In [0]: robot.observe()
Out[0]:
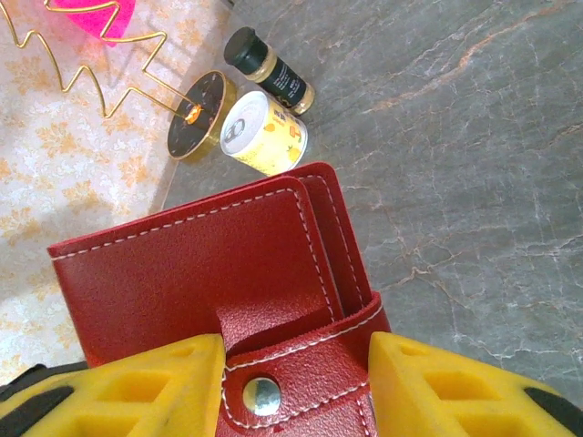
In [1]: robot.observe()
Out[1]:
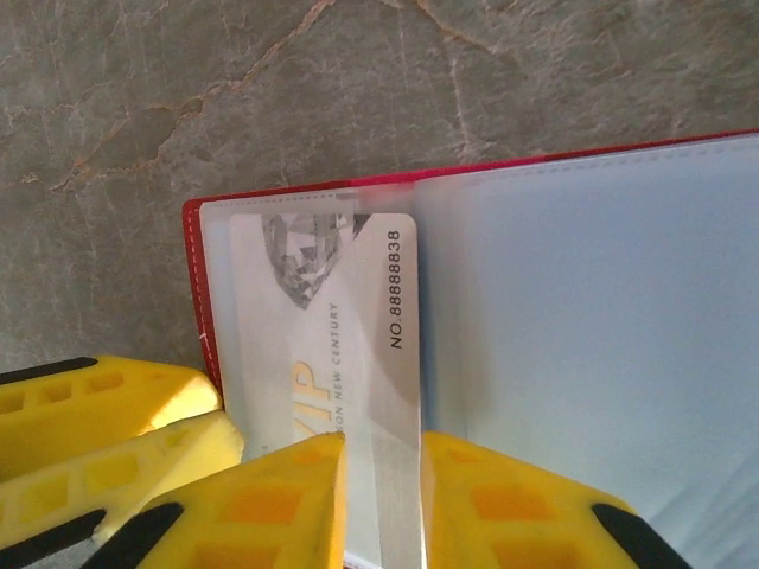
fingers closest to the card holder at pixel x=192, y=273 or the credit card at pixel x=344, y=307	The credit card.
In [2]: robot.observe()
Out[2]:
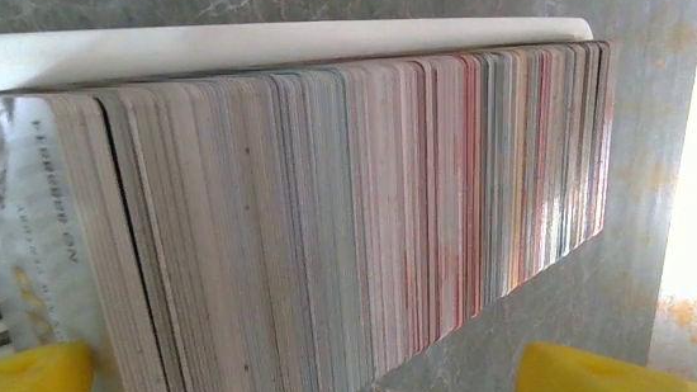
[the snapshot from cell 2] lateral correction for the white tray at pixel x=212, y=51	Left by 20 mm.
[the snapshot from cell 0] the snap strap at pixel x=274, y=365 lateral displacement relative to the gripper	Left by 5 mm.
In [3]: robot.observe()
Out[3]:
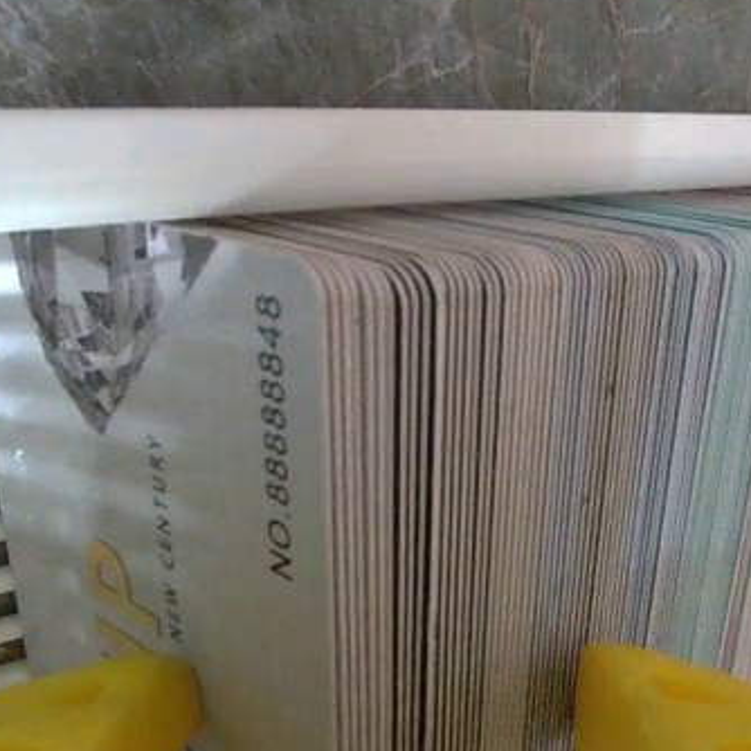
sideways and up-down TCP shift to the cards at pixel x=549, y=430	Right by 15 mm, up by 32 mm.
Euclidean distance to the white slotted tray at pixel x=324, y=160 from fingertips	55 mm.
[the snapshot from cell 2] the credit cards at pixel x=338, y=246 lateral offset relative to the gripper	Right by 7 mm.
